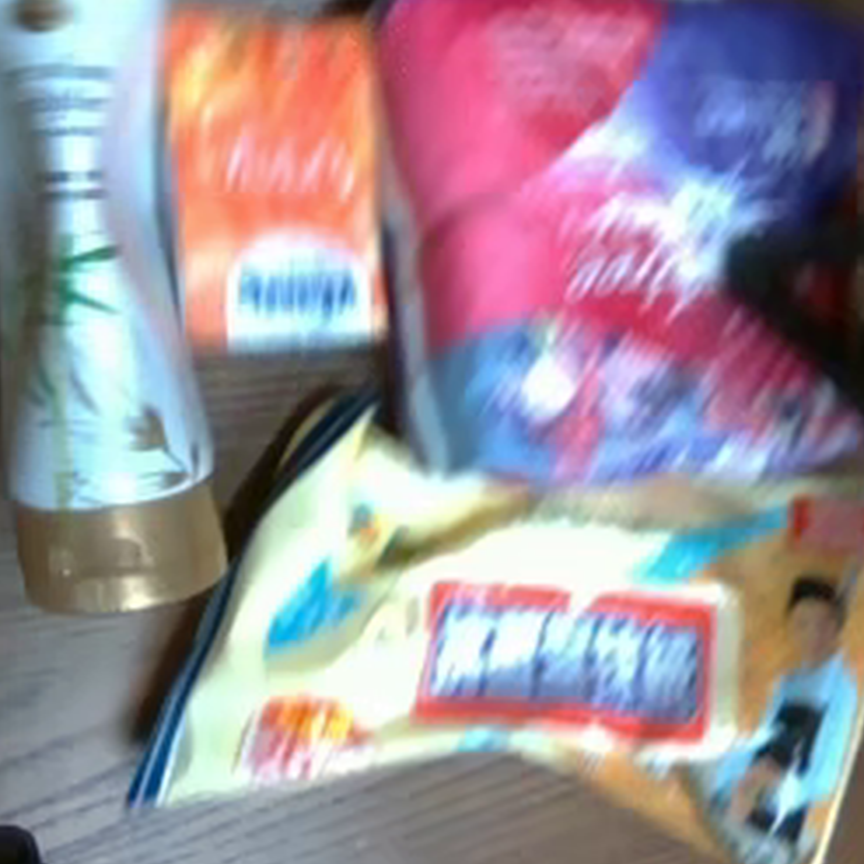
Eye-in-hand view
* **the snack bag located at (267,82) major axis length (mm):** 75
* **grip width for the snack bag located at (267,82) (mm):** 46
